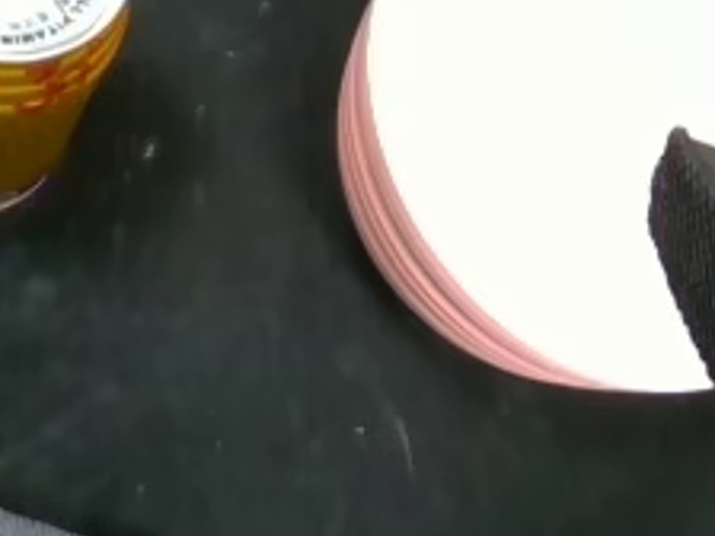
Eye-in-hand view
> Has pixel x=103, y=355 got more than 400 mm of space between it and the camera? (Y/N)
N
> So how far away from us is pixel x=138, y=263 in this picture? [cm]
About 28.9 cm
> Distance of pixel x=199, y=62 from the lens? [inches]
About 12.4 in
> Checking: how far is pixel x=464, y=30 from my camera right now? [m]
About 0.284 m
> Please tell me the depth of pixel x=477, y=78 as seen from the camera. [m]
About 0.283 m
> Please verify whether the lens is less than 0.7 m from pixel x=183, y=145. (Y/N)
Y
